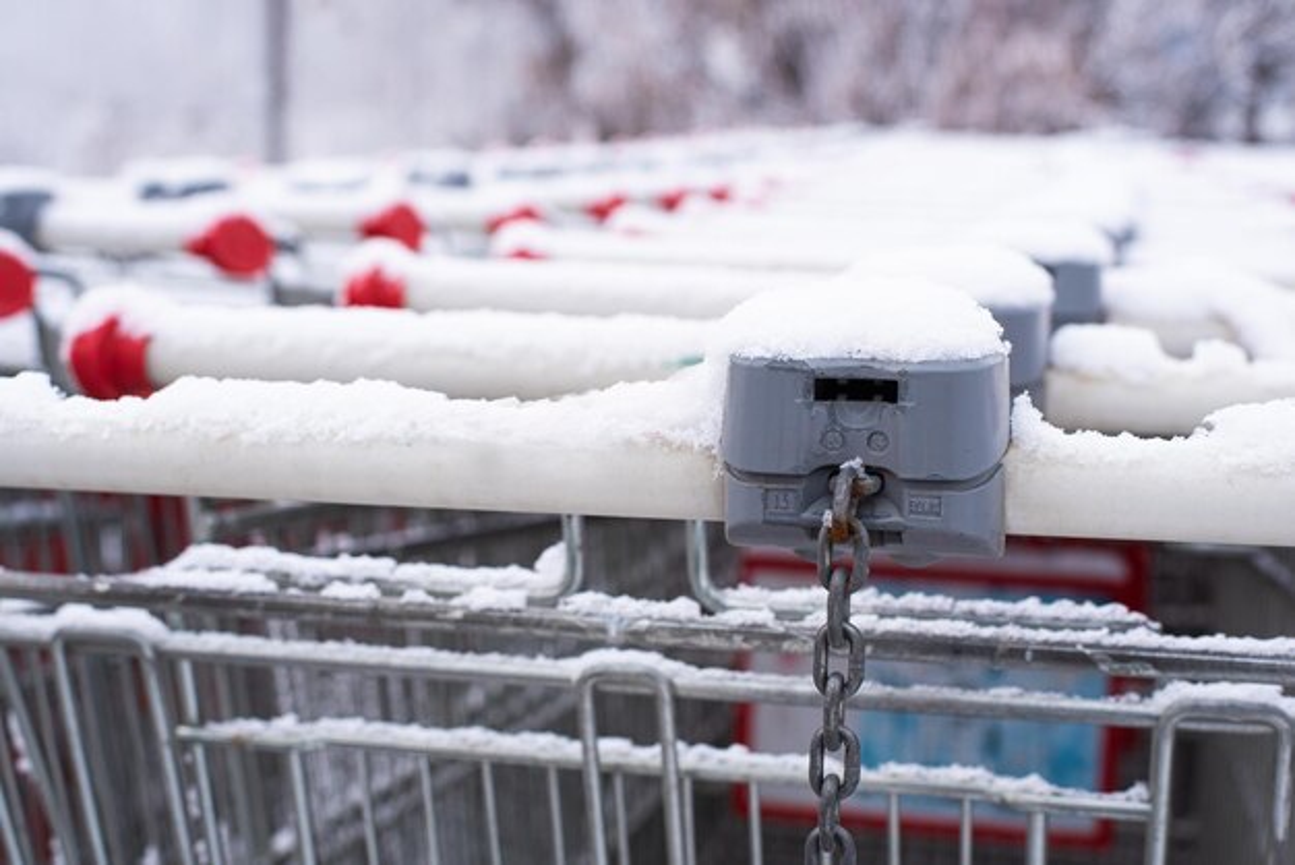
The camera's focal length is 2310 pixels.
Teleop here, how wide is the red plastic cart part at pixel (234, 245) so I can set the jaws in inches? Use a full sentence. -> To grasp the red plastic cart part at pixel (234, 245), the gripper must open about 1.8 in.
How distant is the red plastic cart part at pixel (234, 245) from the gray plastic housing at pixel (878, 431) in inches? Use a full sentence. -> The straight-line distance between the gray plastic housing at pixel (878, 431) and the red plastic cart part at pixel (234, 245) is 25.2 in.
